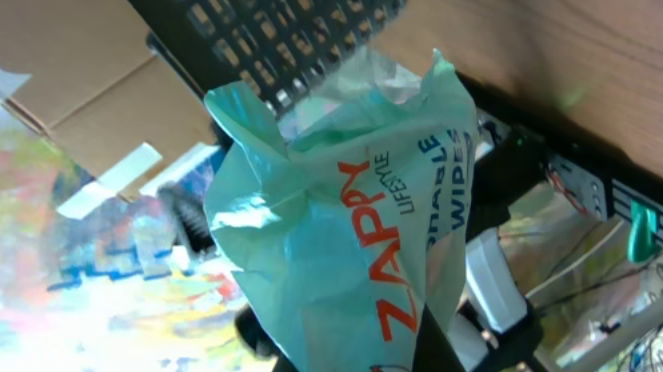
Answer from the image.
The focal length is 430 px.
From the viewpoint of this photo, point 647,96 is 30 centimetres away.
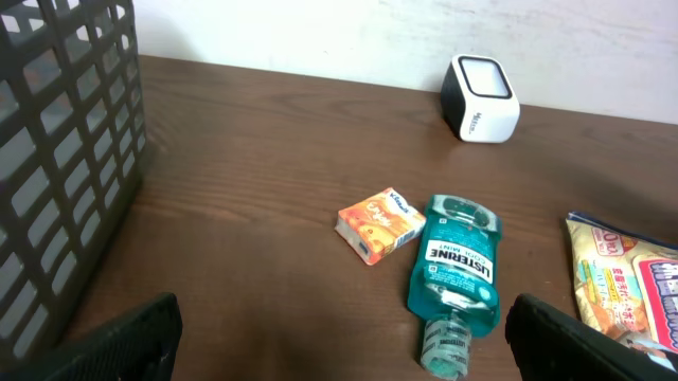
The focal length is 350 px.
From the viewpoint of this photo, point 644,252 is 33 centimetres away.
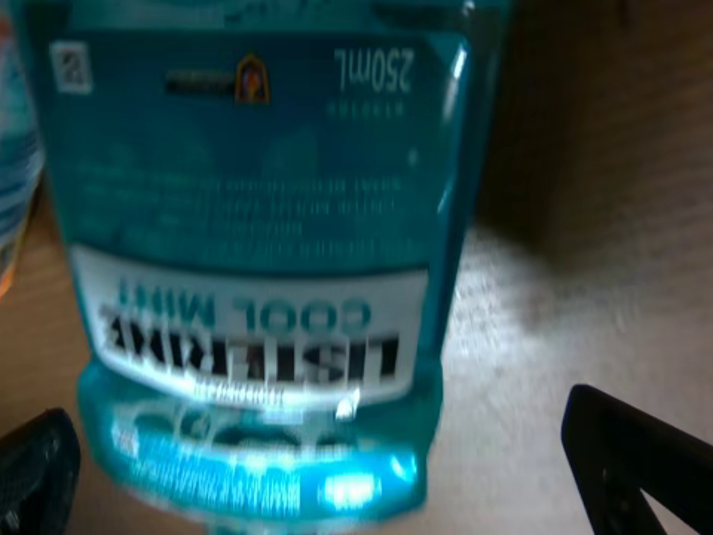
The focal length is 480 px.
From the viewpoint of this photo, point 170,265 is 7 centimetres away.
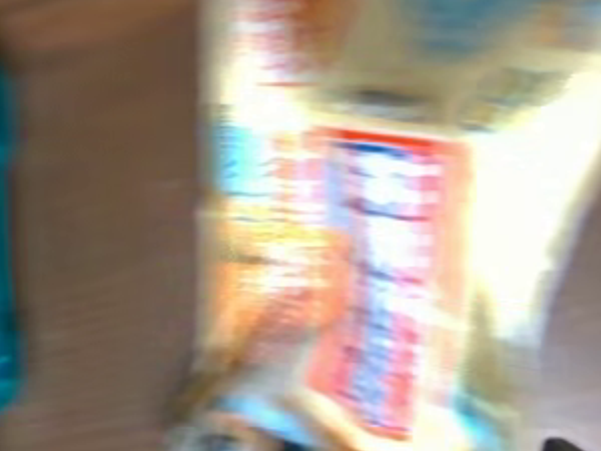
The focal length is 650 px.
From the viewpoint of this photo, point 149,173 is 23 centimetres away.
